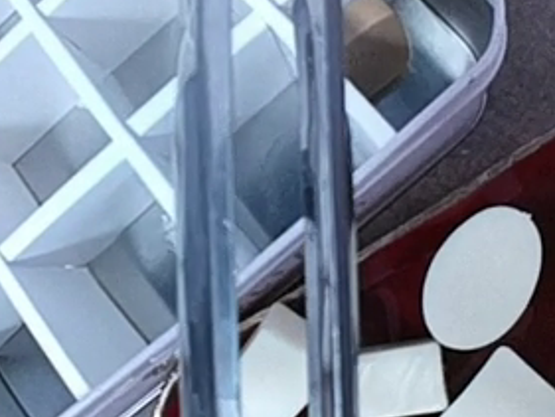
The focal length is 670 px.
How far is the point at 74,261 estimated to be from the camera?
187 millimetres

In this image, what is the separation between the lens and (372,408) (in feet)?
0.561

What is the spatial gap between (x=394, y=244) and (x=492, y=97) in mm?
57

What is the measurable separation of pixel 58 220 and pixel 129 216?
1.13 inches

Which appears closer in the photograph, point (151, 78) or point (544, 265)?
point (544, 265)

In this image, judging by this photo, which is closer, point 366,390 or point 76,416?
point 76,416

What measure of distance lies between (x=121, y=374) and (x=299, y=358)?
4.4 centimetres

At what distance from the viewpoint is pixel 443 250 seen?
171mm

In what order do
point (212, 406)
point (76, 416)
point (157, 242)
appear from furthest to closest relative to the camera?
point (157, 242), point (76, 416), point (212, 406)

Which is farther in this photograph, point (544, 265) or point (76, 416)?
point (544, 265)

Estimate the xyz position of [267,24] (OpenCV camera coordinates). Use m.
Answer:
(-0.002, -0.044, 0.158)

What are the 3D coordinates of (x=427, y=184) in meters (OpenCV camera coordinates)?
(0.044, -0.007, 0.192)

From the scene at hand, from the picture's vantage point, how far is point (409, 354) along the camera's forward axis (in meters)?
0.171

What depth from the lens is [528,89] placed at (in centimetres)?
19.0

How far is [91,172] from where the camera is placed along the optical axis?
0.158 metres

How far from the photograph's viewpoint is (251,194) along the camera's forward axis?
0.622 ft

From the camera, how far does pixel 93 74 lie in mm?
173

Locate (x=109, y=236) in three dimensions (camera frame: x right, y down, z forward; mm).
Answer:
(-48, 8, 188)

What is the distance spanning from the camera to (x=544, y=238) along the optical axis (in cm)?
17.6

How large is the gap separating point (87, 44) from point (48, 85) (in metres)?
0.018

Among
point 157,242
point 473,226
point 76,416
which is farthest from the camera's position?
point 157,242

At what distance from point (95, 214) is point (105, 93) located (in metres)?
0.031

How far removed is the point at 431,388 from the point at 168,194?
0.274ft
